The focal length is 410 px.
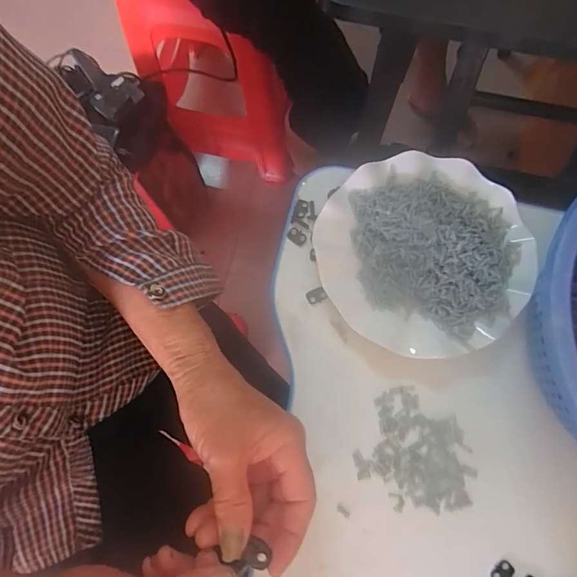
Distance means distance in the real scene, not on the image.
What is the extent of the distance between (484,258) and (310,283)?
0.496ft

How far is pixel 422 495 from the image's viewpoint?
0.331 metres

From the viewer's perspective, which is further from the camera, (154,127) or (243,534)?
(154,127)

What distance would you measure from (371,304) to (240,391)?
146 mm

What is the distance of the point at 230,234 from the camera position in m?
1.089

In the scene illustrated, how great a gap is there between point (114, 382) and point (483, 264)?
342 mm

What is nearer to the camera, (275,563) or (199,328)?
(275,563)

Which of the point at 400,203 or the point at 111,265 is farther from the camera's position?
the point at 400,203

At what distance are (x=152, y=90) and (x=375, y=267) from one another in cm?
63.1

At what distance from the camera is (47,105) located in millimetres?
264

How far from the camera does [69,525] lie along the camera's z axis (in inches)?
15.06

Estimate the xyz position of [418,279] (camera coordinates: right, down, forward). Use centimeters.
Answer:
(11.5, -0.8, 36.1)

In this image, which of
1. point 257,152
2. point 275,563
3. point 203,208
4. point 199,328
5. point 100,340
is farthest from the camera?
point 203,208

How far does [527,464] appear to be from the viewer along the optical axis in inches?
13.04

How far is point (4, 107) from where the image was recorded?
22.8cm

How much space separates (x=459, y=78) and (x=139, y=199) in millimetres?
382

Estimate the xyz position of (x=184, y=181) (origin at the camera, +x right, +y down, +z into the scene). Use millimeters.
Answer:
(-255, -263, 1003)

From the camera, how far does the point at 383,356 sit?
0.361 m

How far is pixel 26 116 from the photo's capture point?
24.6cm

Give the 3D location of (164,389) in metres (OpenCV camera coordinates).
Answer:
(-0.152, 0.125, 0.502)

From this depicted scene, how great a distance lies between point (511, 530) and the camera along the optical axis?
32.4cm

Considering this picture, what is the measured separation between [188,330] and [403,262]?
0.195 meters

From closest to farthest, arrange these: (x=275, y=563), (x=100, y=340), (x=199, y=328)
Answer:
(x=275, y=563)
(x=199, y=328)
(x=100, y=340)
